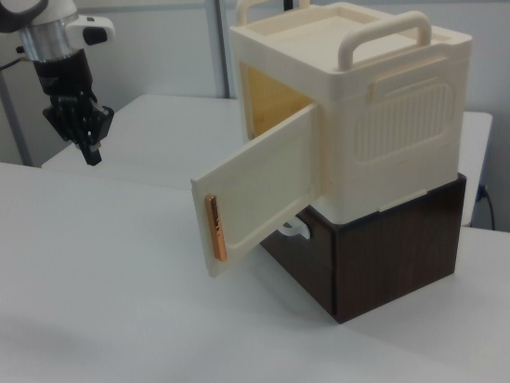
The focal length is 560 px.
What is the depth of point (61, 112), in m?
0.86
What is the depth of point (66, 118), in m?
0.86
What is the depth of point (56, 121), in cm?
88.7
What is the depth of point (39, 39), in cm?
76.5
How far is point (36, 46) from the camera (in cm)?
77.1
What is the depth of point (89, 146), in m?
0.89
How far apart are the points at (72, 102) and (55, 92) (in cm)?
3.6
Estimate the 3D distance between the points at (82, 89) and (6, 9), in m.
0.17
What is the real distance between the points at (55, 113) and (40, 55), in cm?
12.4
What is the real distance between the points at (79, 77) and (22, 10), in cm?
14.0
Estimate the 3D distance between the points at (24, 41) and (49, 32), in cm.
4.3
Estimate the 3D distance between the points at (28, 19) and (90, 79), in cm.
14.0
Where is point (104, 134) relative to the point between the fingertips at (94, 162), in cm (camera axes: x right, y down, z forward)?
2.4, -3.9, -4.0
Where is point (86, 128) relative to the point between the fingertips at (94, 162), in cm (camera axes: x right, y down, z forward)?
-0.1, -4.6, -5.0
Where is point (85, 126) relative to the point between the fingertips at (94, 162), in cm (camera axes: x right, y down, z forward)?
-0.2, -4.9, -5.1
